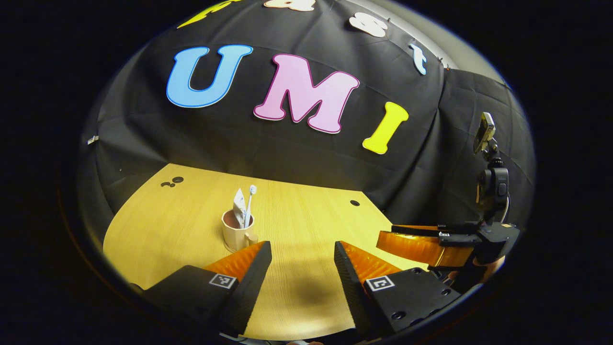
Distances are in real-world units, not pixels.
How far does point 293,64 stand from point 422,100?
0.64 meters

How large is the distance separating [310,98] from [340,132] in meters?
0.21

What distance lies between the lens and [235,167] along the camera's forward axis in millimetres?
662

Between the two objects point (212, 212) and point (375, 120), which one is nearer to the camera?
point (212, 212)

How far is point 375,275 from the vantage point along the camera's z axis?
7.9cm

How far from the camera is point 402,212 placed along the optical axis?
0.87 meters

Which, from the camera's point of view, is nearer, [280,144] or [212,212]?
[212,212]

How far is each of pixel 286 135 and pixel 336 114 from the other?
0.23 metres

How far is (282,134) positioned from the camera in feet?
1.94

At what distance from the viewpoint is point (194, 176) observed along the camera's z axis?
0.56 m

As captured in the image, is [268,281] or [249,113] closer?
[268,281]

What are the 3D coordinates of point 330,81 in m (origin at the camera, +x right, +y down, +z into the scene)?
(0.091, -0.408, 0.471)

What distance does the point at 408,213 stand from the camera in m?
0.84

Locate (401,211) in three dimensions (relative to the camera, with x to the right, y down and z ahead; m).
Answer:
(0.642, 0.269, 0.870)

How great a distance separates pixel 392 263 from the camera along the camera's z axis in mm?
378

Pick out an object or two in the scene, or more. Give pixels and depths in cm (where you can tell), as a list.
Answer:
- wooden table [296, 211]: 56.5 cm
- beige cup [237, 232]: 28.7 cm
- mount [486, 132]
- white toothpaste tube [238, 206]: 29.1 cm

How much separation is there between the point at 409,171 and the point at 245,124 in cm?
94.1

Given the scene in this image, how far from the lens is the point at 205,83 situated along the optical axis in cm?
36.9
